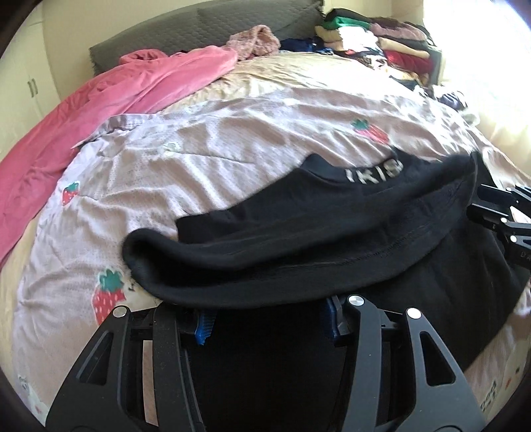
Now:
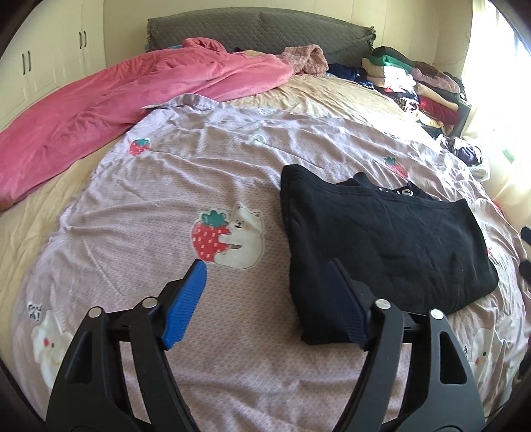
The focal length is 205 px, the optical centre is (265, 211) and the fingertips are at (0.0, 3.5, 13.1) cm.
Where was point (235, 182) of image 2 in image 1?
[129, 222]
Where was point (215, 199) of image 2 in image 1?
[112, 252]
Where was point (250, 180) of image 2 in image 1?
[146, 214]
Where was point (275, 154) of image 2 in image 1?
[183, 163]
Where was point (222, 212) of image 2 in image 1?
[116, 270]
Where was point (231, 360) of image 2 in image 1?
out of view
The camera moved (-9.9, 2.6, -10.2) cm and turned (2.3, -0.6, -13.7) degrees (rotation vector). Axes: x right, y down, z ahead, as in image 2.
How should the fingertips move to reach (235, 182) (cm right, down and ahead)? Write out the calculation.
In image 1: (129, 222)
Lens distortion: too large to triangulate
Depth ~ 28.4 cm
Right of the camera = (x - centre x) * depth / focal length = (235 - 265) * 28.4 / 205 = -4.2 cm
Down from the camera = (y - centre y) * depth / focal length = (182 - 211) * 28.4 / 205 = -4.0 cm
From the fingertips = (right, down, depth) - fingertips = (-4.2, -4.0, 28.4) - (0.0, 3.5, 13.1) = (-4.2, -7.5, 15.3) cm
If I closed now, would that point be between the fingertips? no
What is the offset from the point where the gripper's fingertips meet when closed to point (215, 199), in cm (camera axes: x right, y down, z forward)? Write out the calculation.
In image 1: (112, 252)
Lens distortion: too large to triangulate
Depth ~ 27.0 cm
Right of the camera = (x - centre x) * depth / focal length = (215 - 265) * 27.0 / 205 = -6.6 cm
Down from the camera = (y - centre y) * depth / focal length = (199 - 211) * 27.0 / 205 = -1.6 cm
From the fingertips = (right, down, depth) - fingertips = (-6.6, -1.6, 27.0) - (0.0, 3.5, 13.1) = (-6.6, -5.1, 13.9) cm
If I closed now, would that point be between the fingertips? no
